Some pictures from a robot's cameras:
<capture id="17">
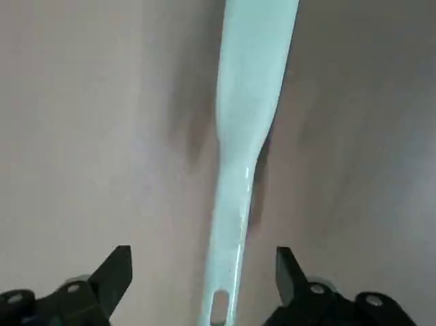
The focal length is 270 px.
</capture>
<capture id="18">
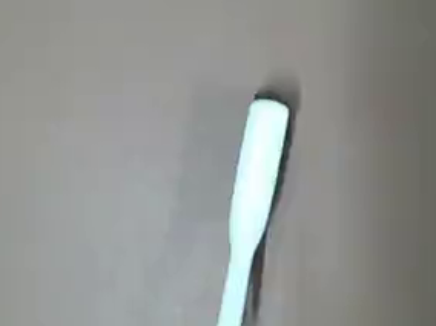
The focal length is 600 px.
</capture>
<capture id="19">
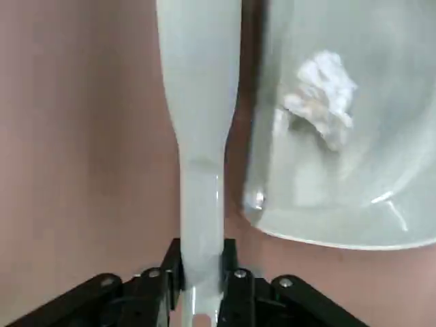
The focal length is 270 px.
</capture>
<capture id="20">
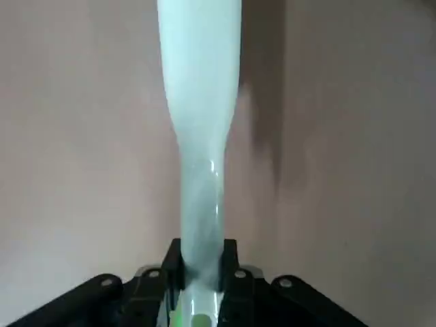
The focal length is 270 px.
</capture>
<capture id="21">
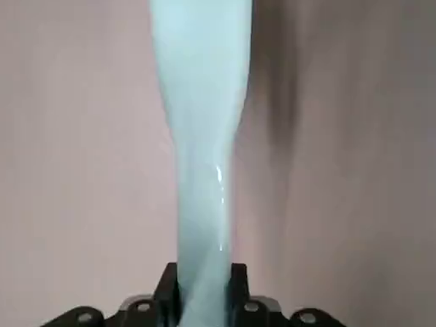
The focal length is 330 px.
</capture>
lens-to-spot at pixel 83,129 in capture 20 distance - 25 centimetres
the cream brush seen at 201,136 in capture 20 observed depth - 12 centimetres
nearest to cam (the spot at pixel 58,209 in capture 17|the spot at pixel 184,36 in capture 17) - the spot at pixel 184,36 in capture 17
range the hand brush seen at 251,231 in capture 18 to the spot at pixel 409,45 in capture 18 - 25 centimetres
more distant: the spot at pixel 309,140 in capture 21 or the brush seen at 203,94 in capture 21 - the spot at pixel 309,140 in capture 21
